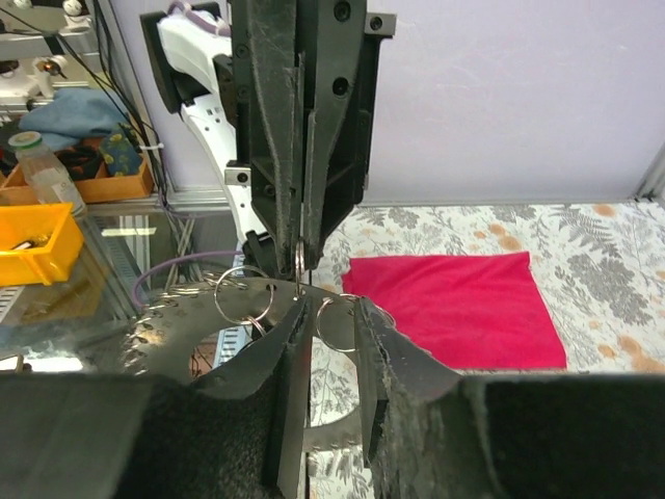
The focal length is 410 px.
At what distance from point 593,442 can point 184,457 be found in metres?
0.032

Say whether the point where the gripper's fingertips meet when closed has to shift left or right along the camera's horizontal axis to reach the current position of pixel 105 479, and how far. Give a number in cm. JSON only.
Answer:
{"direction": "left", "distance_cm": 1.6}

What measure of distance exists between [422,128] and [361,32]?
628 mm

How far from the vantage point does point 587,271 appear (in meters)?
0.680

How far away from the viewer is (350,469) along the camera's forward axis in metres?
0.462

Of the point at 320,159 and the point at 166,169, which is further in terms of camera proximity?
the point at 166,169

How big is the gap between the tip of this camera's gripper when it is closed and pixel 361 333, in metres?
0.042

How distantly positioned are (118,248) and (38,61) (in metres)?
0.742

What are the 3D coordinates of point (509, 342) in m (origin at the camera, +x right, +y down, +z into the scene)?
(0.240, 0.122, 0.560)

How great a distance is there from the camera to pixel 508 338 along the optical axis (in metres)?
0.566

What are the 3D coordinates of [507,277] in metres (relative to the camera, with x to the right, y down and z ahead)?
(0.274, 0.037, 0.649)

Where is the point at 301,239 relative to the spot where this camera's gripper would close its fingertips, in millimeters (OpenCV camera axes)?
(-12, -24, 4)

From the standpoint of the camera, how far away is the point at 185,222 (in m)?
0.774

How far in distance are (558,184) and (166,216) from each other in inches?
31.91

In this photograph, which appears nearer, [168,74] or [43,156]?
[168,74]

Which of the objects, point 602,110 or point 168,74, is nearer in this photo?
point 168,74

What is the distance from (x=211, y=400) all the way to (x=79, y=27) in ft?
2.549

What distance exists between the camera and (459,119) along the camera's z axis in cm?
75.5

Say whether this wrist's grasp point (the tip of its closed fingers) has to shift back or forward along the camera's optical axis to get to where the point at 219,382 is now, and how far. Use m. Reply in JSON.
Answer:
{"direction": "back", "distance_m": 0.075}

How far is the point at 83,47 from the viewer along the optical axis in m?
0.621

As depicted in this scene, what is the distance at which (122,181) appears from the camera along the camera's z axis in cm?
78.4

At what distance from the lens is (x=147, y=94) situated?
0.697m

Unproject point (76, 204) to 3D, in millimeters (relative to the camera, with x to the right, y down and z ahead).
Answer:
(-482, -92, 747)

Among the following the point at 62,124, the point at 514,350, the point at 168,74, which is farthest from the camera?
the point at 62,124

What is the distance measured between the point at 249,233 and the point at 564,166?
68.0 cm

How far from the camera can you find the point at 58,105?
34.78 inches

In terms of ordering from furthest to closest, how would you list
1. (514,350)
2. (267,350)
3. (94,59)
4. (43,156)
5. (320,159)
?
(43,156)
(94,59)
(514,350)
(320,159)
(267,350)
